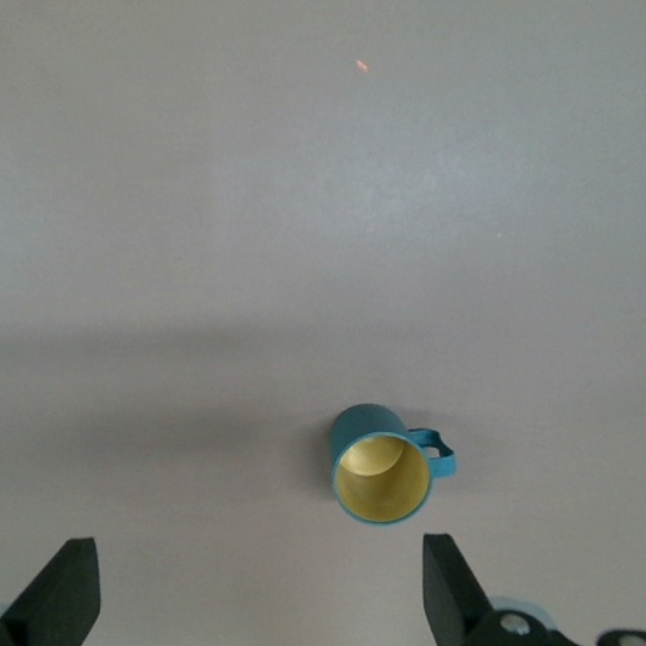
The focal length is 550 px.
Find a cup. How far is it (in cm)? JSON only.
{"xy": [384, 474], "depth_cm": 53.4}
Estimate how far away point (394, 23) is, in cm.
47.9
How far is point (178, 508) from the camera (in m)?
0.559
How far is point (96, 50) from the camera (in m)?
0.486
